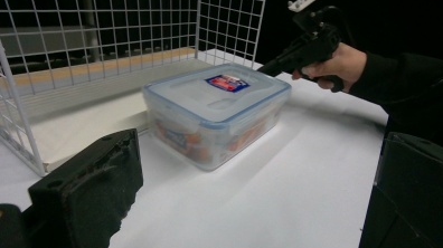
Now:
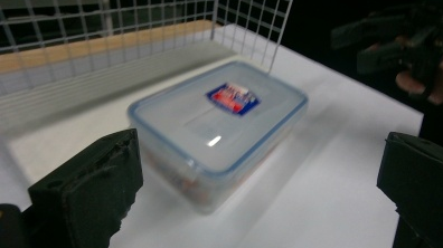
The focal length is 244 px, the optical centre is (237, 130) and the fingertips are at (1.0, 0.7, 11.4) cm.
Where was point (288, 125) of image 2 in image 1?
[274, 101]
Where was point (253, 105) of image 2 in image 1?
[244, 87]
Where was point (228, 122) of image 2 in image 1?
[224, 95]
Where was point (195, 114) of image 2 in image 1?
[197, 90]
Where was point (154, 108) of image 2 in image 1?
[165, 86]
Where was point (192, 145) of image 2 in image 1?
[195, 107]
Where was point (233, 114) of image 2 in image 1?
[227, 91]
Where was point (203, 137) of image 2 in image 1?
[204, 103]
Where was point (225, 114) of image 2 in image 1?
[221, 91]
